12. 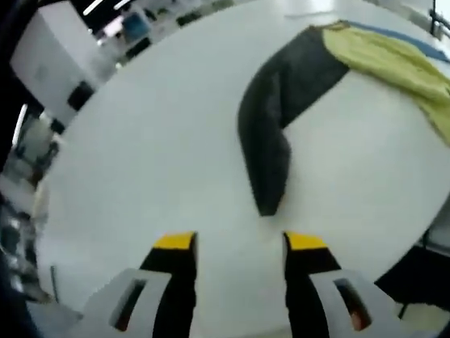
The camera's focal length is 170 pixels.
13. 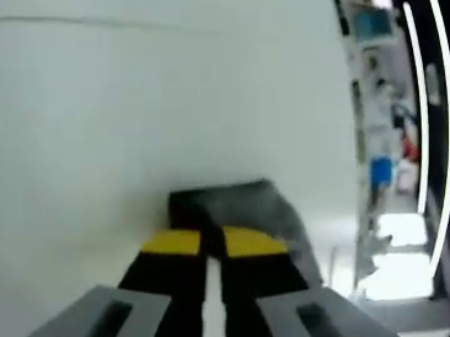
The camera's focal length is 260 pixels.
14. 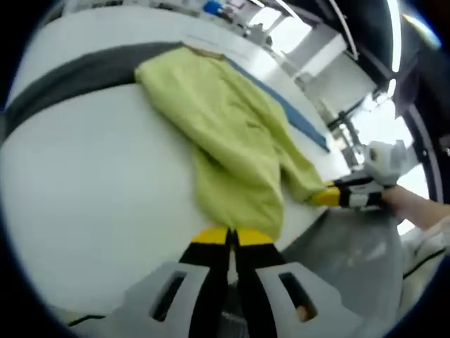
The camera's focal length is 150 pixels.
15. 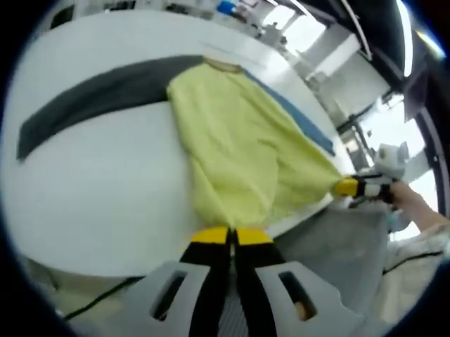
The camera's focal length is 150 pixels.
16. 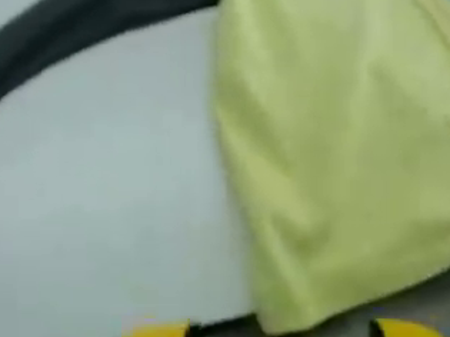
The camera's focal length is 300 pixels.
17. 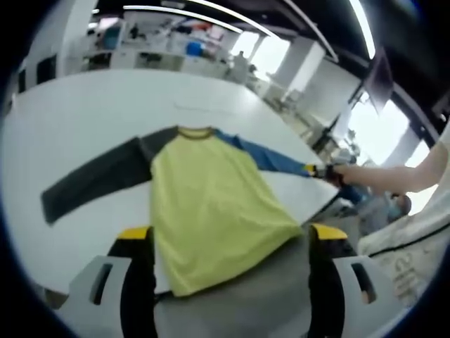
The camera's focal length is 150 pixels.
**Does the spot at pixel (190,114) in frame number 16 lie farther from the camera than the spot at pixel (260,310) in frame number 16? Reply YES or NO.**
YES

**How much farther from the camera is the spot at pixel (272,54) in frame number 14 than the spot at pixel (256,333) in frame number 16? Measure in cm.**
206.2 cm

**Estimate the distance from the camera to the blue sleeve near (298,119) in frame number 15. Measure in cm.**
42.5 cm

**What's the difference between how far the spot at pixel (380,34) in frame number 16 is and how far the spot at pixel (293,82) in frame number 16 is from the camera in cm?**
3.0 cm

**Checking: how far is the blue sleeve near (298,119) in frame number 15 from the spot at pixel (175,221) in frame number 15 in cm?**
44.1 cm

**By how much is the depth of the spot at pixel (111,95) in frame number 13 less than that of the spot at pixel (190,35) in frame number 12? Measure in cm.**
42.7 cm

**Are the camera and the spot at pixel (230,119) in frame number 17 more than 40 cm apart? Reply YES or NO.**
YES

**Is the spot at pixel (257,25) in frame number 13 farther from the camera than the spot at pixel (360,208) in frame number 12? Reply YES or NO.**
YES

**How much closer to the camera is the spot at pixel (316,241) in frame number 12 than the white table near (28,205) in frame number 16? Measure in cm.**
7.7 cm

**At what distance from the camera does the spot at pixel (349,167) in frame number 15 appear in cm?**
54.9 cm

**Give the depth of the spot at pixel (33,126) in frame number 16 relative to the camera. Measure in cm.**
17.9 cm

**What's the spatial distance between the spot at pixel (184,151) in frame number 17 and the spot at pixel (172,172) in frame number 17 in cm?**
8.4 cm

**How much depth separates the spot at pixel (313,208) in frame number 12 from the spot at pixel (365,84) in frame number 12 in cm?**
2.9 cm

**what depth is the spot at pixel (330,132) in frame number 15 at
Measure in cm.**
58.3 cm

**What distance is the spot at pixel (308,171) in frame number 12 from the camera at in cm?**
16.1 cm

